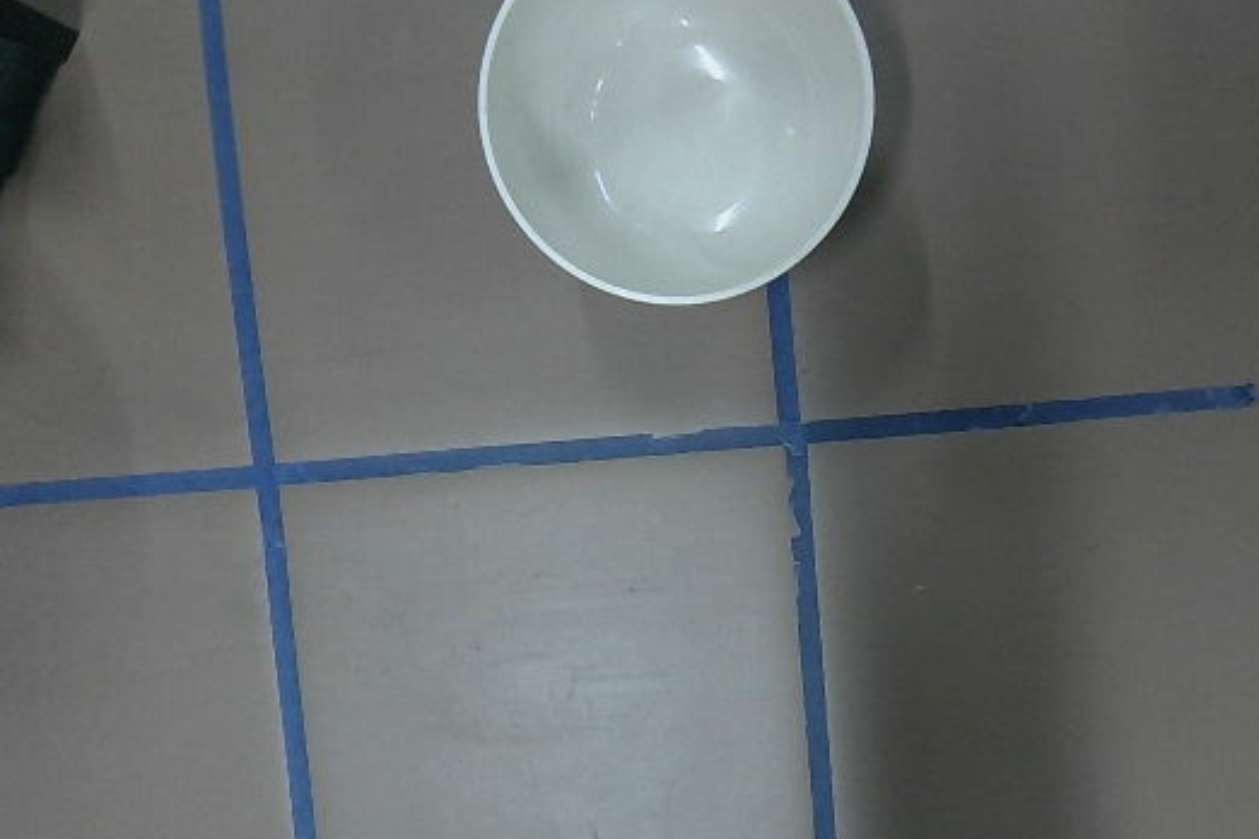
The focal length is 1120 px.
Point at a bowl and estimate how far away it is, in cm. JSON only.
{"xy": [678, 80], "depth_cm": 48.9}
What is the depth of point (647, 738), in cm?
51.6
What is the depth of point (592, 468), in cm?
50.6
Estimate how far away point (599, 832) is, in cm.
52.0
